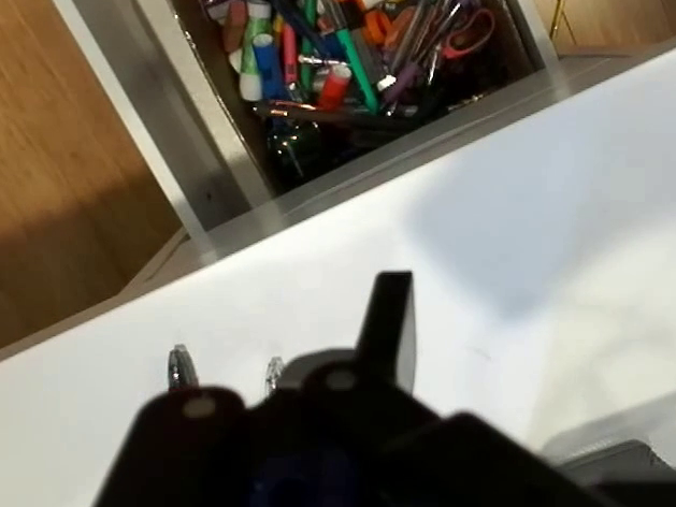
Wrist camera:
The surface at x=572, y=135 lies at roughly 335 mm from the camera.
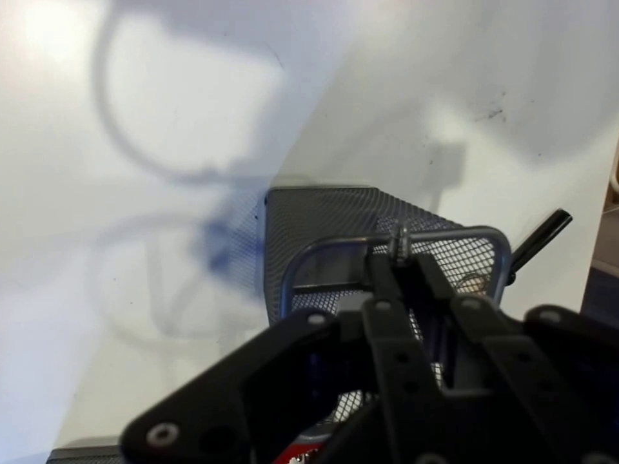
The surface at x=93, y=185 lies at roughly 241 mm from the camera.
